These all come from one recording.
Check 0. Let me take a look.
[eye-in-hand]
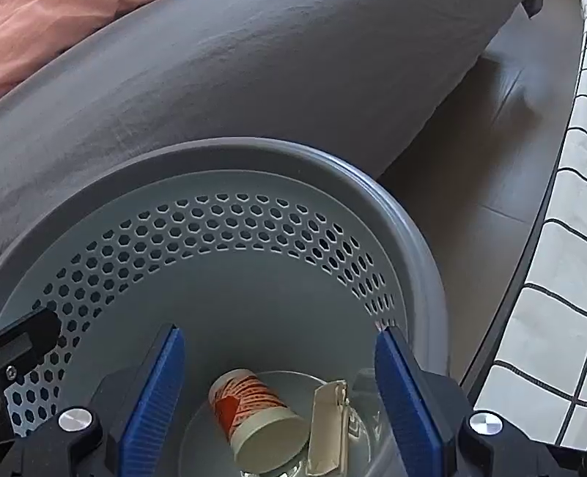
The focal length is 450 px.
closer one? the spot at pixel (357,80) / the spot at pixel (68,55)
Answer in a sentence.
When the spot at pixel (357,80) and the spot at pixel (68,55) are compared by distance to the camera, the closer is the spot at pixel (68,55).
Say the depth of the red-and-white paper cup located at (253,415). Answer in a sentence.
The red-and-white paper cup located at (253,415) appears at a camera distance of 34.6cm.
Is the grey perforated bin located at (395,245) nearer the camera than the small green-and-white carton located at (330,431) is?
yes
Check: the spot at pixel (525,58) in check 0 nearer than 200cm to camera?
yes
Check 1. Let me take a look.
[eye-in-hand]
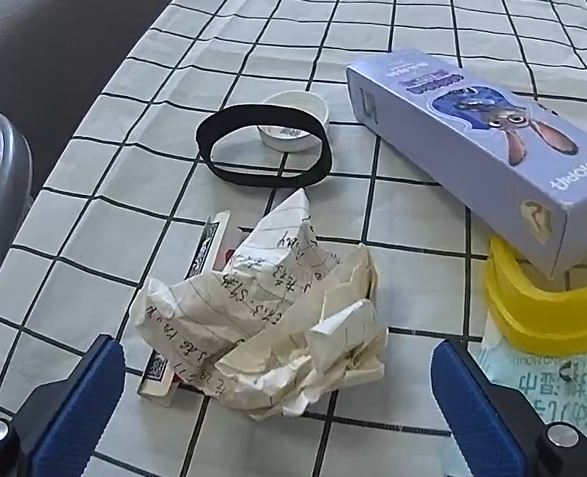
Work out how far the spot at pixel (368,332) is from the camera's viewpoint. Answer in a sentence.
The z-distance from the camera to the spot at pixel (368,332) is 13.1cm.
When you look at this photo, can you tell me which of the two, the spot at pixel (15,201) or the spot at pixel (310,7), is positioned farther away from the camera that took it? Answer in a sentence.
Seen from the camera, of the spot at pixel (15,201) and the spot at pixel (310,7) the further one is the spot at pixel (310,7).
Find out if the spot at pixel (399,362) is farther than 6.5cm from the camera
yes
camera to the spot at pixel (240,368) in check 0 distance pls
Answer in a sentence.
The z-distance from the camera to the spot at pixel (240,368) in check 0 is 40.8cm.
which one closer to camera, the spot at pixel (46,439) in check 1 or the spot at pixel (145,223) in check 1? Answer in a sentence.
In the depth comparison of the spot at pixel (46,439) in check 1 and the spot at pixel (145,223) in check 1, the closer one is the spot at pixel (46,439) in check 1.
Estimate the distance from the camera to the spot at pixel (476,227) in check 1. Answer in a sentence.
Seen from the camera, the spot at pixel (476,227) in check 1 lies at a depth of 19.2cm.
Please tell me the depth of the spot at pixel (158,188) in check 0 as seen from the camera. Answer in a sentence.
Relative to the camera, the spot at pixel (158,188) in check 0 sits at a depth of 29.0cm.
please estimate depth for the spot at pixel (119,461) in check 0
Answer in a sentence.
The distance from the camera to the spot at pixel (119,461) in check 0 is 7.1cm.
